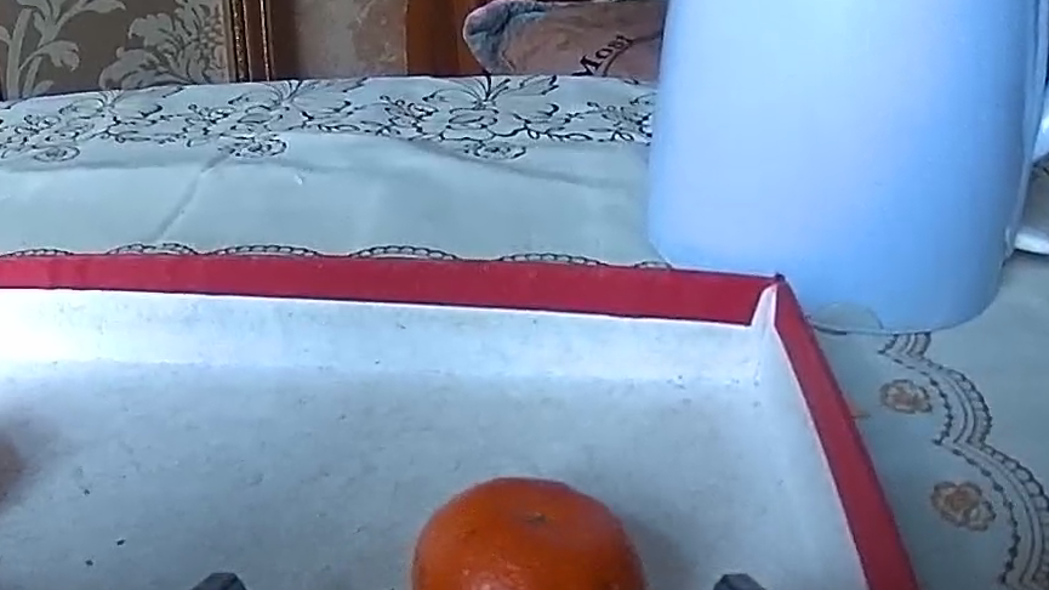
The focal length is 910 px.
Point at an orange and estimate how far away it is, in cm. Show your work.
Location: (530, 584)
Edges: (412, 586), (644, 586)
Size in the image = 644 - 412 = 232 px
Real size ≈ 4.2 cm
Distance from the camera = focal length · real size / size in the image = 910 · 4.2 / 232 = 16.5 cm
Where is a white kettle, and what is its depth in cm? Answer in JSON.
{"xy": [860, 107], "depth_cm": 26.7}
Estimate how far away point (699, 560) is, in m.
0.197
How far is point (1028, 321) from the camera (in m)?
0.294
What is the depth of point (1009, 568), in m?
0.191
